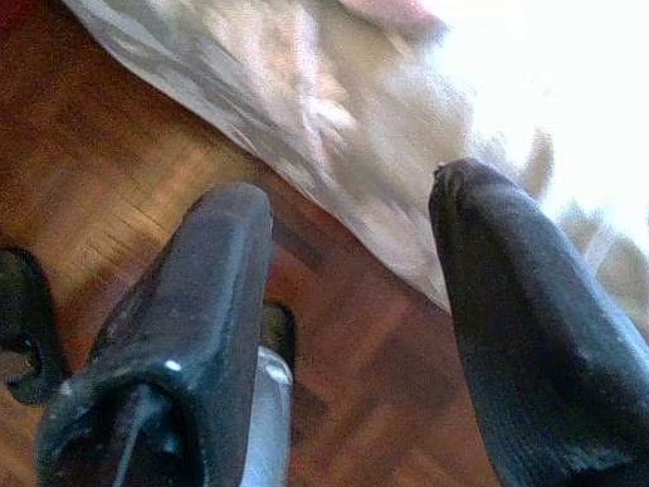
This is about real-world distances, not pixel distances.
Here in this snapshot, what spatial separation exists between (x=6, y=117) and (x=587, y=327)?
0.747m

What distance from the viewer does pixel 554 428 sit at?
0.199 feet

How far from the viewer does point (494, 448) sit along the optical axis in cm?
7.2

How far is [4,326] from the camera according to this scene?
61.5 centimetres

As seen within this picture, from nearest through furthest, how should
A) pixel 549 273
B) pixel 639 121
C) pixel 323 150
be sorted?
pixel 549 273 → pixel 639 121 → pixel 323 150

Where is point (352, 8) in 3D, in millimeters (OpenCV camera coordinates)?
(12, -98, 211)

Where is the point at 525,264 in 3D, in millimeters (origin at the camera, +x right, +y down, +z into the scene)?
(26, 3, 64)

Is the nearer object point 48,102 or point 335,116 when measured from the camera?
point 335,116

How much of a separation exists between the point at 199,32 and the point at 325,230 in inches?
16.31

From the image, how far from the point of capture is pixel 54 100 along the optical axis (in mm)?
641

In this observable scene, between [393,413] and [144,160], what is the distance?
45.9 centimetres

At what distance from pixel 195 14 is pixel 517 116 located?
16.0 centimetres

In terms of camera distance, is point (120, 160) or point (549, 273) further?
point (120, 160)

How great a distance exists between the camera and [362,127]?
24.7 cm

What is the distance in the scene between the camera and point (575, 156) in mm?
222

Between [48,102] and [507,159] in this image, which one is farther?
[48,102]

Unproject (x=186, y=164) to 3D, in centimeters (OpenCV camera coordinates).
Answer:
(-17.3, -9.8, 63.8)

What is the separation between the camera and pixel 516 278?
2.55 inches

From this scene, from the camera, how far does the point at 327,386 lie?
2.195 feet

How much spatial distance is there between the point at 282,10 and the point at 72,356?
58.2 centimetres

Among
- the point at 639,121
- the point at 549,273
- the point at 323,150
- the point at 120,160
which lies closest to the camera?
the point at 549,273

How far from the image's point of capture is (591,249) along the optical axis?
23.5cm

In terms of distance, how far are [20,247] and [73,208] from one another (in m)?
0.084
